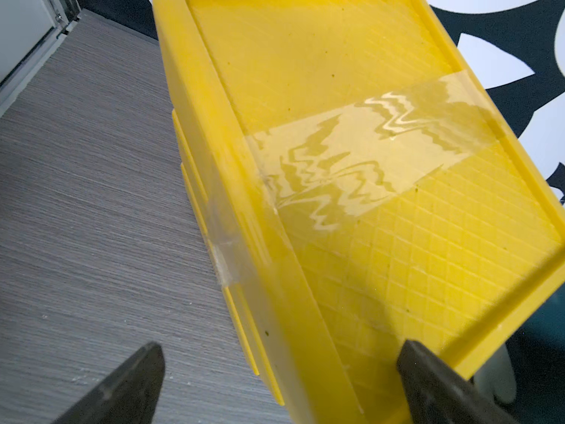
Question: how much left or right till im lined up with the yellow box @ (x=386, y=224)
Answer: 1.9 in right to line up with the yellow box @ (x=386, y=224).

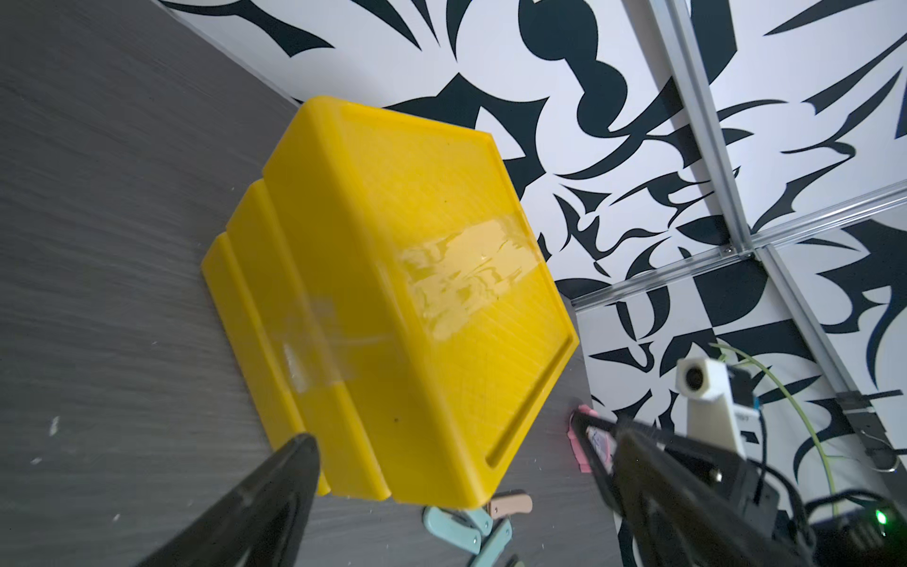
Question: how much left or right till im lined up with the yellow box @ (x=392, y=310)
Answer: 1.3 in left to line up with the yellow box @ (x=392, y=310).

